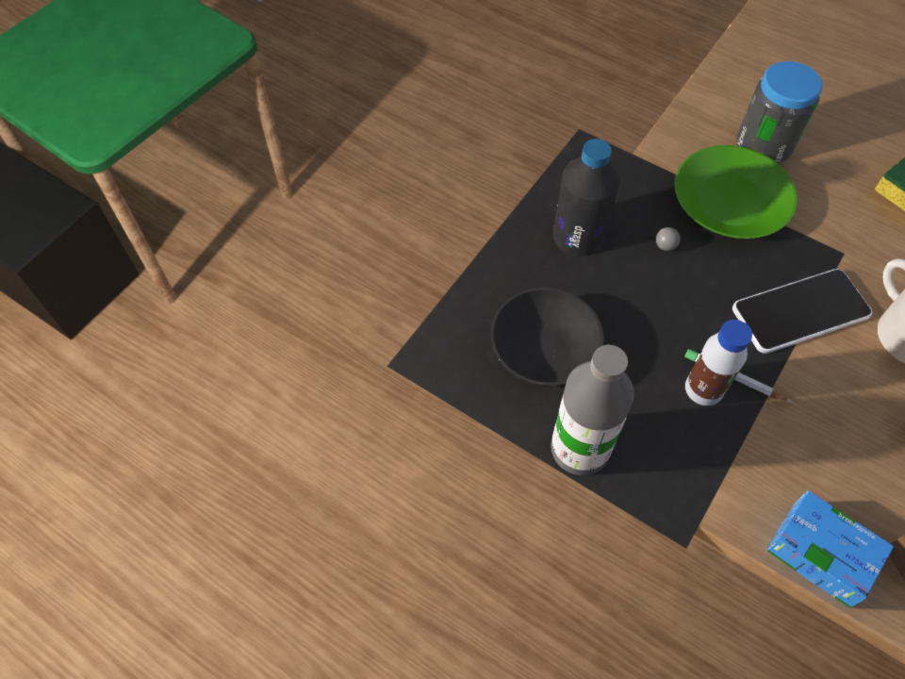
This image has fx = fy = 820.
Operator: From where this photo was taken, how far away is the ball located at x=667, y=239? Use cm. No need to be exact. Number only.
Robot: 98
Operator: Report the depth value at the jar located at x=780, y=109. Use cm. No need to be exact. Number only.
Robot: 99
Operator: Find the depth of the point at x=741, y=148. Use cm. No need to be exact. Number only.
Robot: 105
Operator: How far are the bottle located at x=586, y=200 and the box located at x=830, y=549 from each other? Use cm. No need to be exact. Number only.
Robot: 43
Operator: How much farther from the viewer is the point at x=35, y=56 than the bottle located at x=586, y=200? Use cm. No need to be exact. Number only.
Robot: 68
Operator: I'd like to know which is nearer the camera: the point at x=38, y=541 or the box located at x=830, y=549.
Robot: box located at x=830, y=549
